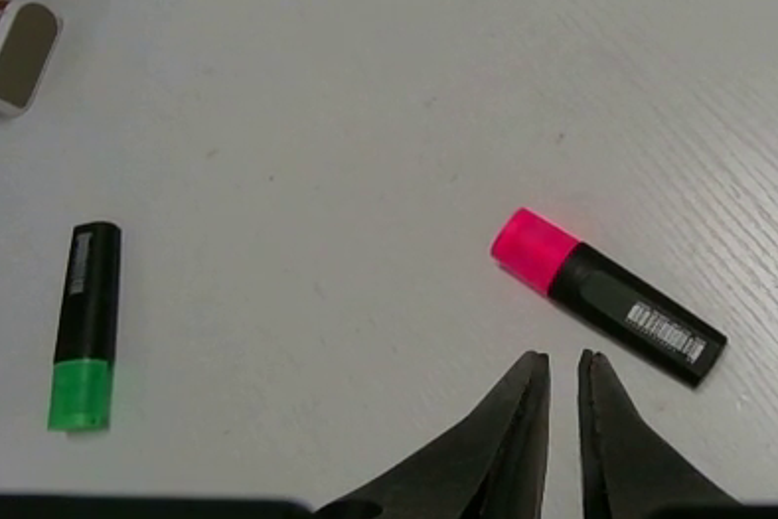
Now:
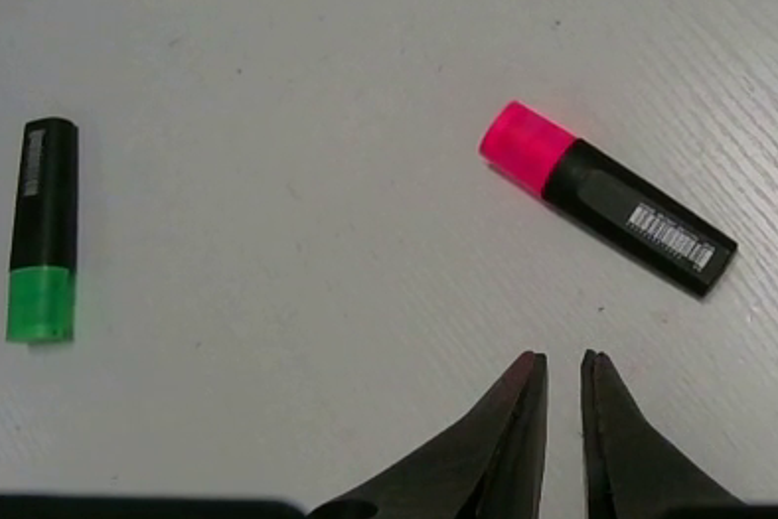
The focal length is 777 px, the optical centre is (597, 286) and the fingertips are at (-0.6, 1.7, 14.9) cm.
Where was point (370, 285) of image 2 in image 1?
[388, 376]
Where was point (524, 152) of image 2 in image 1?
[532, 254]
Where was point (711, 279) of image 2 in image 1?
[703, 370]
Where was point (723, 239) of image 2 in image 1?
[714, 334]
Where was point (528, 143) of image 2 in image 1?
[535, 245]
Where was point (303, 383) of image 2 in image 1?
[324, 469]
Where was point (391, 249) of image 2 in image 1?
[409, 343]
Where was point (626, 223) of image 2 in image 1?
[625, 320]
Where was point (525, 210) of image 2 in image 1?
[533, 307]
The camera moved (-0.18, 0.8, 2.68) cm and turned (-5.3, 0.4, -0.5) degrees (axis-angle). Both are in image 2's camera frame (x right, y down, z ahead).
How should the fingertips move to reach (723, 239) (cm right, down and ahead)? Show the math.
Same point in image 1: (714, 334)
Lens distortion: small
Corrected for the turn = (714, 334) rotated by (5.3, -0.4, 0.5) degrees = (708, 263)
Shift in y = 263 - 239 = 24 px
Pixels from centre = 263 - 286 = -23 px
Depth = (focal length * move down - pixels from centre * move ahead) / shift = (777 * 0.8 - (-23) * 2.68) / 24 = (621.6 - (-61.64)) / 24 = 683.24 / 24 = 28.5 cm
Right of the camera = (x - centre x) * depth / focal length = (723 - 597) * 28.5 / 777 = 4.6 cm
Down from the camera = (y - centre y) * depth / focal length = (239 - 286) * 28.5 / 777 = -1.7 cm
From the fingertips = (right, down, depth) - fingertips = (4.6, -1.7, 28.5) - (-0.6, 1.7, 14.9) = (5.2, -3.4, 13.6) cm
Would closing now pinch that exact spot? no
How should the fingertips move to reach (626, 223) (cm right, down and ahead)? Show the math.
Same point in image 1: (625, 320)
Lens distortion: small
Corrected for the turn = (625, 320) rotated by (5.3, -0.4, 0.5) degrees = (620, 248)
Shift in y = 248 - 223 = 25 px
Pixels from centre = 248 - 286 = -38 px
Depth = (focal length * move down - pixels from centre * move ahead) / shift = (777 * 0.8 - (-38) * 2.68) / 25 = (621.6 - (-101.84)) / 25 = 723.44 / 25 = 28.9 cm
Right of the camera = (x - centre x) * depth / focal length = (626 - 597) * 28.9 / 777 = 1.1 cm
Down from the camera = (y - centre y) * depth / focal length = (223 - 286) * 28.9 / 777 = -2.3 cm
From the fingertips = (right, down, depth) - fingertips = (1.1, -2.3, 28.9) - (-0.6, 1.7, 14.9) = (1.7, -4.0, 14.0) cm
Would closing now pinch that exact spot? no
